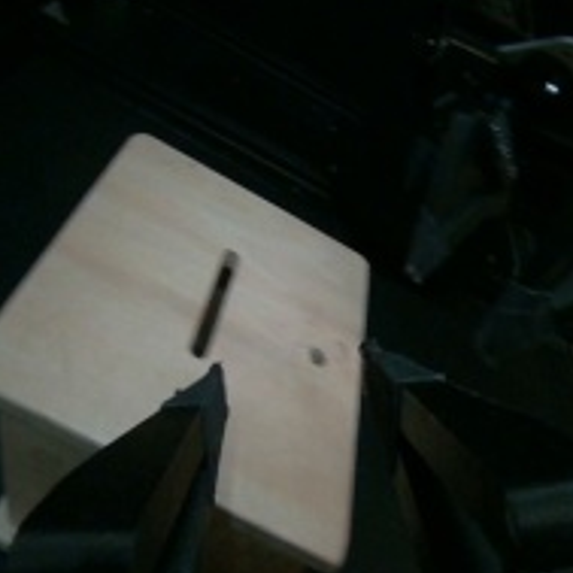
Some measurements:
pixel (556,522) distance from lens = 7 centimeters
pixel (89,571) camera distance = 7 centimeters
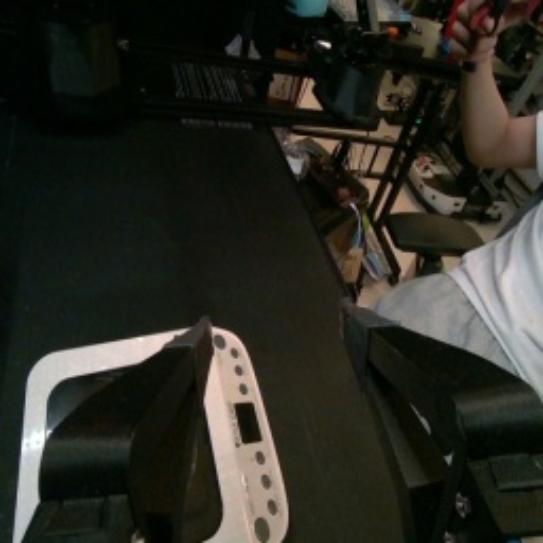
pixel (166,522) distance from lens = 10 centimeters
pixel (90,503) camera distance = 7 centimeters
